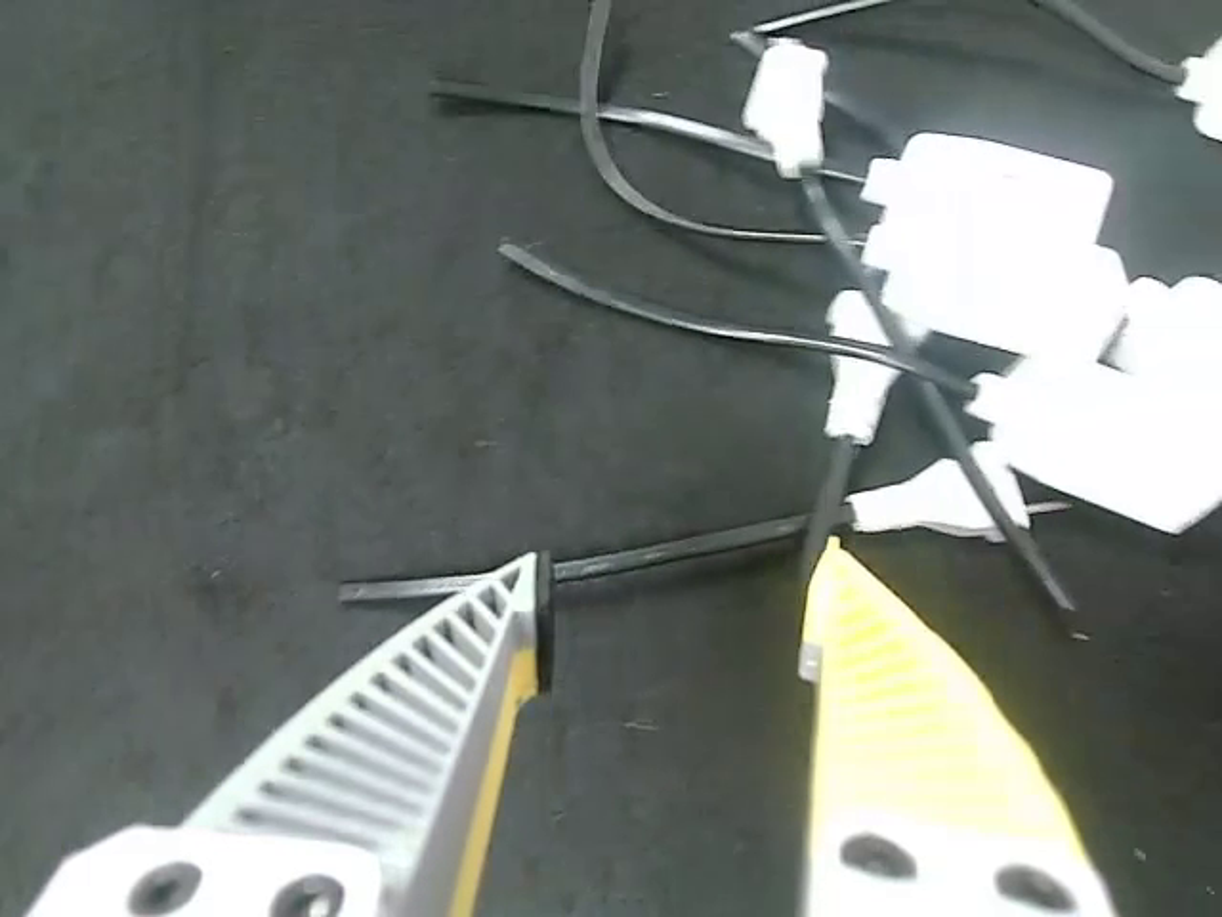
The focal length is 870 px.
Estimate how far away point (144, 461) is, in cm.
22.4
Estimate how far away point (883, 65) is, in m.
0.26
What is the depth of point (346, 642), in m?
0.21
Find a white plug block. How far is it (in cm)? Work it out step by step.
Position in the image: (783, 109)
Edge pixels: (745, 107), (823, 110)
Size in pixels = √((823 − 745)² + (110 − 107)²) = 78 px
True size ≈ 2.2 cm
Depth = focal length × true size / size in pixels = 870 × 2.2 / 78 = 24.5 cm
